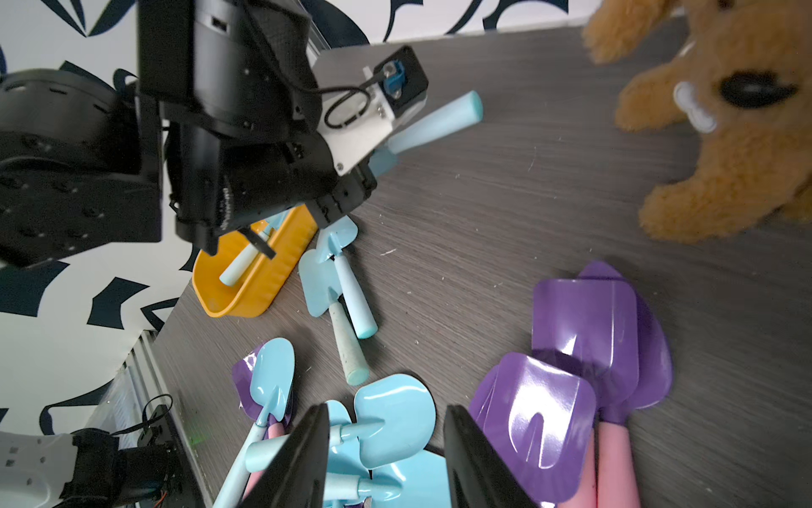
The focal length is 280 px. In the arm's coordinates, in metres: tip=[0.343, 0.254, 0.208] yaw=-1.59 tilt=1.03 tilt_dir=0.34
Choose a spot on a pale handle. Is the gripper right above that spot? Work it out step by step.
Pale handle: at (362, 318)
Going straight down, the gripper lands at: (499, 414)
Error right in the picture ≈ -0.136 m
Error up in the picture ≈ 0.088 m
Picture right, in the arm's axes = (cos(yaw), sin(yaw)) = (cos(-1.59), sin(-1.59)) = (-0.019, -1.000)
Picture up, in the arm's axes = (-sin(yaw), cos(yaw)) = (1.000, -0.019)
Move = error right × picture right + error up × picture up = -0.136 × (-0.019, -1.000) + 0.088 × (1.000, -0.019) = (0.091, 0.134) m
New position = tip + move = (0.343, 0.254) + (0.091, 0.134) = (0.434, 0.388) m
Distance to move = √(0.091² + 0.134²) = 0.162 m
Lined up (within 0.02 m)? 0.162 ≥ 0.02, so no
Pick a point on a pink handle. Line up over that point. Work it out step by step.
Pink handle: at (610, 492)
Going straight down, the gripper lands at: (499, 414)
Error right in the picture ≈ 0.062 m
Error up in the picture ≈ -0.040 m
Picture right, in the arm's axes = (cos(yaw), sin(yaw)) = (cos(-1.59), sin(-1.59)) = (-0.019, -1.000)
Picture up, in the arm's axes = (-sin(yaw), cos(yaw)) = (1.000, -0.019)
Move = error right × picture right + error up × picture up = 0.062 × (-0.019, -1.000) + (-0.040) × (1.000, -0.019) = (-0.041, -0.061) m
New position = tip + move = (0.343, 0.254) + (-0.041, -0.061) = (0.302, 0.193) m
Distance to move = √((-0.041)² + (-0.061)²) = 0.073 m
Lined up already (within 0.02 m)? 0.073 ≥ 0.02, so no
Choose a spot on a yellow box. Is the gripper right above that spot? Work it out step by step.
Yellow box: at (243, 300)
Going straight down, the gripper lands at: (499, 414)
Error right in the picture ≈ -0.317 m
Error up in the picture ≈ 0.128 m
Picture right, in the arm's axes = (cos(yaw), sin(yaw)) = (cos(-1.59), sin(-1.59)) = (-0.019, -1.000)
Picture up, in the arm's axes = (-sin(yaw), cos(yaw)) = (1.000, -0.019)
Move = error right × picture right + error up × picture up = -0.317 × (-0.019, -1.000) + 0.128 × (1.000, -0.019) = (0.134, 0.315) m
New position = tip + move = (0.343, 0.254) + (0.134, 0.315) = (0.477, 0.569) m
Distance to move = √(0.134² + 0.315²) = 0.342 m
Lined up (within 0.02 m)? 0.342 ≥ 0.02, so no
